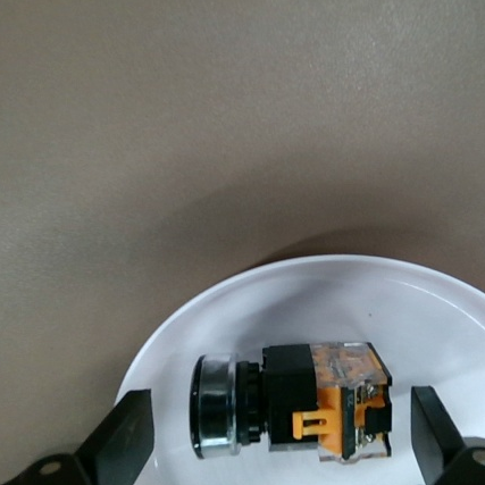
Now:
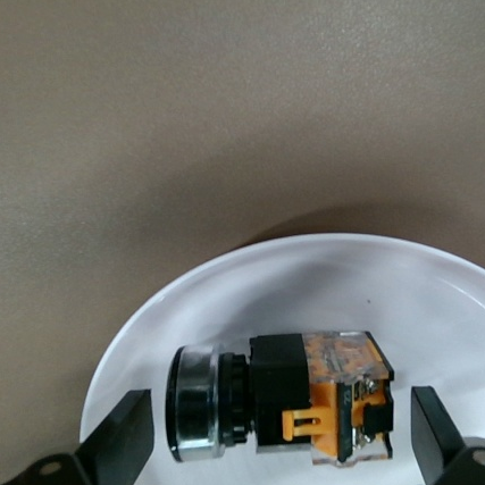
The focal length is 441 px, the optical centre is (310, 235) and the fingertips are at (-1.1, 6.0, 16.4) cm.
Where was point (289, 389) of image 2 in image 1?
[299, 393]
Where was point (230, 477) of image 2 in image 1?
[243, 476]
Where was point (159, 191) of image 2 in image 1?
[182, 216]
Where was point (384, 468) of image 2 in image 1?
[384, 466]
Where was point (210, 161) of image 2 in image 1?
[228, 190]
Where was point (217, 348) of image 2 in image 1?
[234, 356]
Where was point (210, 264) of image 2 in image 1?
[227, 282]
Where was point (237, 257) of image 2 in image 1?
[252, 275]
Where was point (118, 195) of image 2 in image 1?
[145, 220]
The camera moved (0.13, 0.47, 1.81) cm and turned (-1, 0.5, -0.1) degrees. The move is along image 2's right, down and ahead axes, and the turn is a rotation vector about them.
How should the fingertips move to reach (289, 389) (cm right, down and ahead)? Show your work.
Same point in image 1: (299, 393)
Lens distortion: small
Corrected for the turn = (299, 393) rotated by (1, -0.5, 0.1) degrees = (295, 384)
Parallax in x = 295 - 289 = 6 px, too small to triangulate
Depth by eye ≈ 13.2 cm
Right of the camera = (x - centre x) * depth / focal length = (289 - 310) * 13.2 / 441 = -0.6 cm
Down from the camera = (y - centre y) * depth / focal length = (389 - 235) * 13.2 / 441 = 4.6 cm
From the fingertips = (right, down, depth) - fingertips = (-0.6, 4.6, 13.2) - (-1.1, 6.0, 16.4) = (0.5, -1.4, -3.2) cm
Between the fingers? maybe
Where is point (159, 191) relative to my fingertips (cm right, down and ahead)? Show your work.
Same point in image 1: (182, 216)
Lens distortion: small
Corrected for the turn = (182, 216) rotated by (1, -0.5, 0.1) degrees = (178, 208)
Parallax in x = 178 - 159 = 19 px
Pixels from centre = 178 - 310 = -132 px
Depth = (focal length * move right - pixels from centre * move ahead) / parallax = (441 * 0.13 - (-132) * 1.81) / 19 = (57.33 - (-238.92)) / 19 = 296.25 / 19 = 15.6 cm
Right of the camera = (x - centre x) * depth / focal length = (159 - 310) * 15.6 / 441 = -5.3 cm
Down from the camera = (y - centre y) * depth / focal length = (191 - 235) * 15.6 / 441 = -1.6 cm
From the fingertips = (right, down, depth) - fingertips = (-5.3, -1.6, 15.6) - (-1.1, 6.0, 16.4) = (-4.2, -7.6, -0.8) cm
Between the fingers? no
